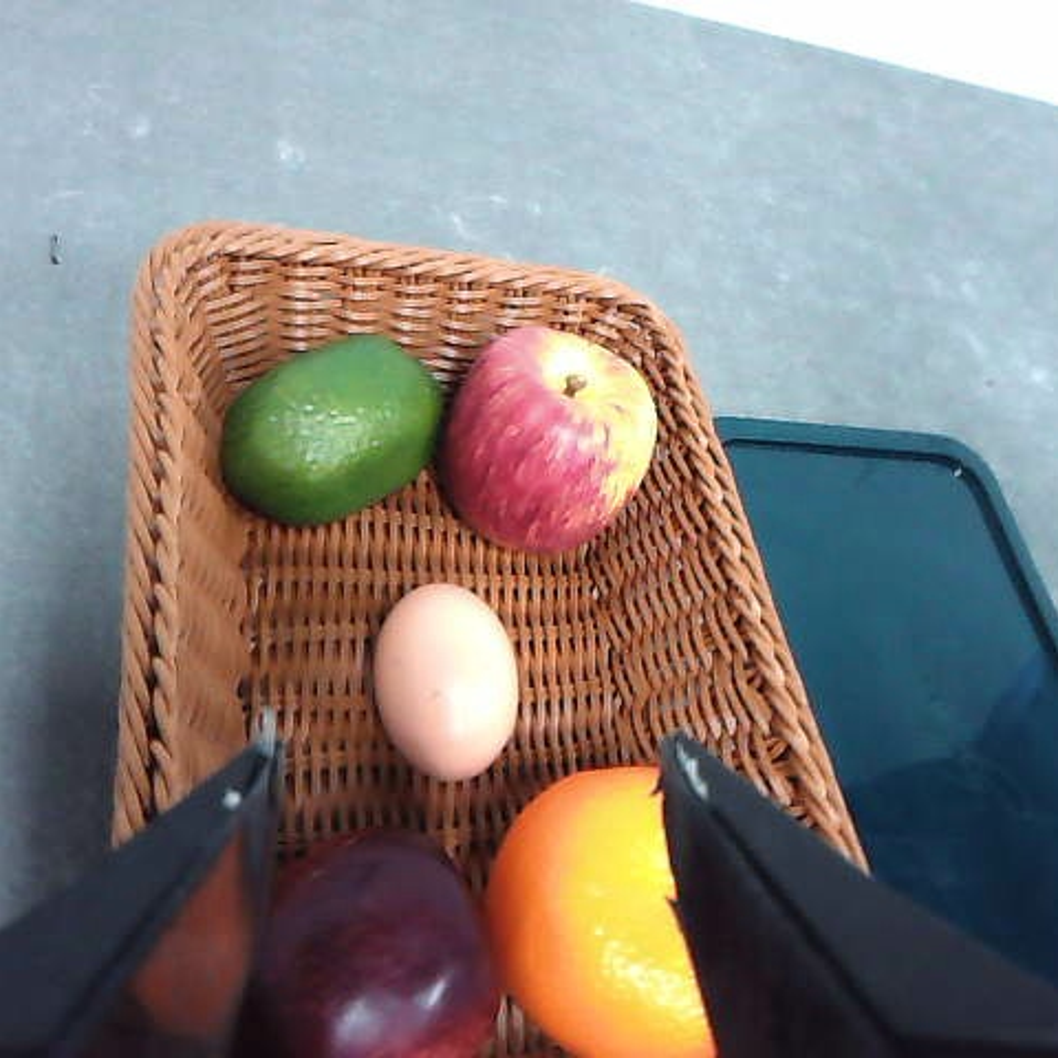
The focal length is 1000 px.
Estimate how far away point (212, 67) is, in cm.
48.4
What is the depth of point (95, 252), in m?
0.40
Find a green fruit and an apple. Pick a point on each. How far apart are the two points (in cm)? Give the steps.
Green fruit: pixel (333, 428), depth ≈ 30.9 cm
Apple: pixel (549, 435), depth ≈ 31.7 cm
Gap in the image plane ≈ 6.7 cm
Depth gap = 31.7 − 30.9 = 0.8 cm
Straight-line distance = √(gap in the image plane² + depth gap²) = √(6.7² + 0.8²) = 6.7 cm
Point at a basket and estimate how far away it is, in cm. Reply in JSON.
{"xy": [646, 633], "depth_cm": 34.9}
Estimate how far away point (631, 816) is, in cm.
26.4
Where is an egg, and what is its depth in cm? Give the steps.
Pixel: (446, 666)
Edge pixels: (446, 585), (446, 779)
Apparent size = 779 − 585 = 194 px
Physical size ≈ 5.8 cm
Depth = focal length × physical size / apparent size = 1000 × 5.8 / 194 = 29.9 cm
